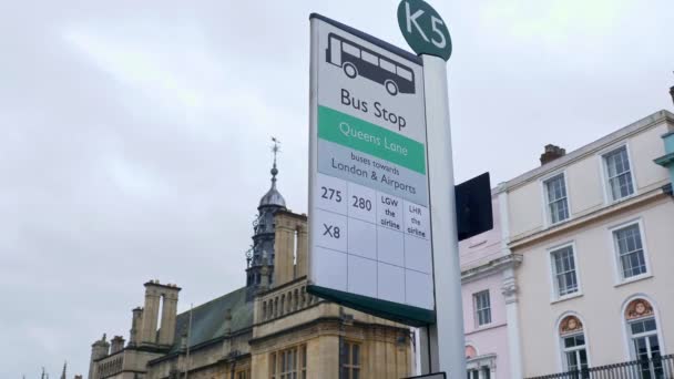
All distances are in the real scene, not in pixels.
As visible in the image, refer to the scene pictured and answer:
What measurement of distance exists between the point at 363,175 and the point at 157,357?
159 feet

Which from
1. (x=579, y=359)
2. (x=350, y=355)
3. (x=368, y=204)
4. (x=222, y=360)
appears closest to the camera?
(x=368, y=204)

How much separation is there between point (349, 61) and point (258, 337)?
98.7 feet

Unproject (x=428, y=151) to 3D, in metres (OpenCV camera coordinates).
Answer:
(1.04, -0.43, 8.52)

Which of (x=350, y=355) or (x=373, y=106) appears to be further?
(x=350, y=355)

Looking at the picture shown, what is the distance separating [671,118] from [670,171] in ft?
5.85

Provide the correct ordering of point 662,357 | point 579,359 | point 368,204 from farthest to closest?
point 579,359 > point 662,357 > point 368,204

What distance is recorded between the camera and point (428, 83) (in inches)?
351

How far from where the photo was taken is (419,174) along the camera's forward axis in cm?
827

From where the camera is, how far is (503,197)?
85.3 feet

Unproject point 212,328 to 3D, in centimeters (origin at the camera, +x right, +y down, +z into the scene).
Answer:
(-820, 914, 4922)

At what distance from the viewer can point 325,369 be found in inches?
1249

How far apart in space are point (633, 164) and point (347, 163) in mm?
16683

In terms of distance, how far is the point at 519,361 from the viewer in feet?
78.0

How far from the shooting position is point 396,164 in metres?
8.08

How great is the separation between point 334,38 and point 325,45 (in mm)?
174

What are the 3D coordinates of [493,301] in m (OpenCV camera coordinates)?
(5.30, 3.80, 25.30)

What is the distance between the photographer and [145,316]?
55156 millimetres

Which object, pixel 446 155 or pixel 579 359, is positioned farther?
pixel 579 359

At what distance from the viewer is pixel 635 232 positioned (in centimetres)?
2164

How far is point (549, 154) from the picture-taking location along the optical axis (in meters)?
27.4

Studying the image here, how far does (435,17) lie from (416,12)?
368 mm
